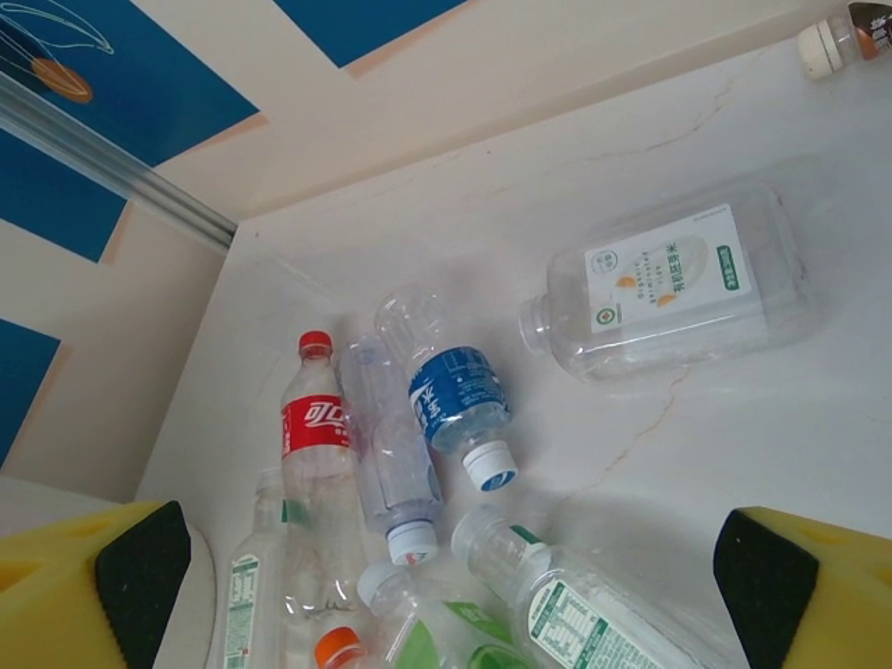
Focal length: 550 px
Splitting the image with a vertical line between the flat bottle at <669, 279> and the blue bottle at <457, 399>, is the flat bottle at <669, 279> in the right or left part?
right

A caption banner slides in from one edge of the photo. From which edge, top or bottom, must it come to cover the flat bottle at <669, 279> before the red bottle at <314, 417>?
top

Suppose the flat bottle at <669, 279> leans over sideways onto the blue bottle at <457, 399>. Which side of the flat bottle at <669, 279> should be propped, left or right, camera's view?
left

